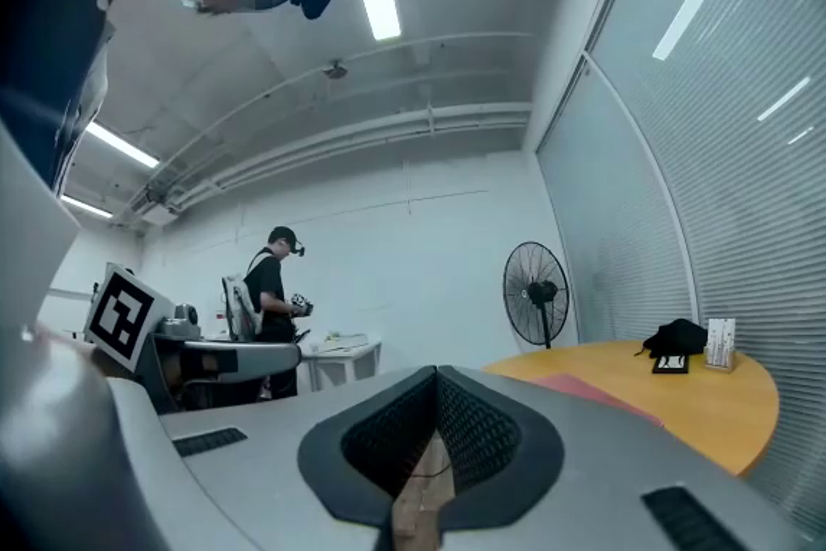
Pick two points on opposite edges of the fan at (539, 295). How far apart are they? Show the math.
Actual size: about 50.0 cm
Edges: (503, 295), (567, 295)
Size in pixels = 567 - 503 = 64 px
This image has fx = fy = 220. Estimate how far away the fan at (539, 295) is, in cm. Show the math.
Depth = focal length * actual size / size in pixels = 220 * 50.0 / 64 = 171.9 cm
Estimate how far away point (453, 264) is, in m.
2.005
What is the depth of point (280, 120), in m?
2.081
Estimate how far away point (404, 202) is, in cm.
216.7
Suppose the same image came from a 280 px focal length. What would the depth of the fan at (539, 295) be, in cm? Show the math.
Depth = focal length * actual size / size in pixels = 280 * 50.0 / 64 = 218.8 cm
